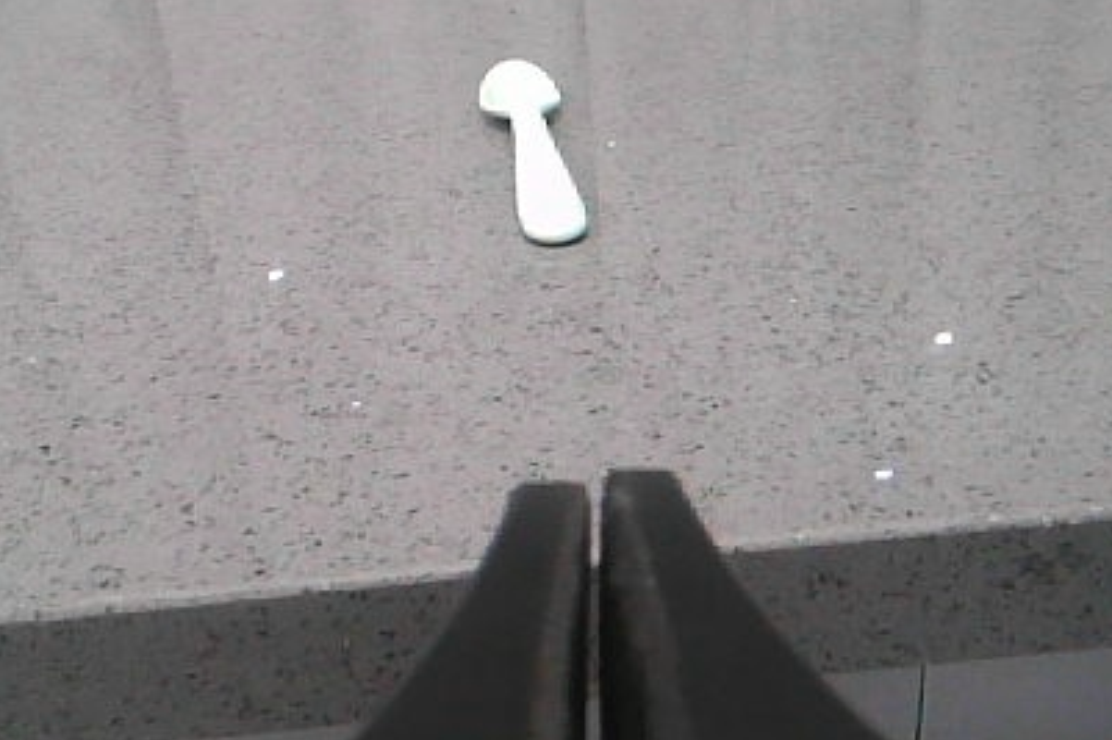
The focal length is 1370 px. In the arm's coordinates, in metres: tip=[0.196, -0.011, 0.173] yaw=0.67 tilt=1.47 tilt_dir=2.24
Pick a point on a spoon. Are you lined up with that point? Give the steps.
Spoon: pixel (519, 92)
Going straight down, the gripper lands: below the picture
Offset right in the picture: about -0.020 m
Offset up in the picture: about 0.419 m
Picture right, in the arm's axes = (cos(yaw), sin(yaw)) = (cos(0.67), sin(0.67)) = (0.784, 0.621)
Picture up, in the arm's axes = (-sin(yaw), cos(yaw)) = (-0.621, 0.784)
Move = offset right * picture right + offset up * picture up = -0.020 * (0.784, 0.621) + 0.419 * (-0.621, 0.784) = (-0.276, 0.316) m
New position = tip + move = (0.196, -0.011) + (-0.276, 0.316) = (-0.080, 0.305) m
Distance to move = sqrt((-0.276)^2 + 0.316^2) = 0.420 m
Lined up (within 0.02 m)? 0.420 >= 0.02, so no
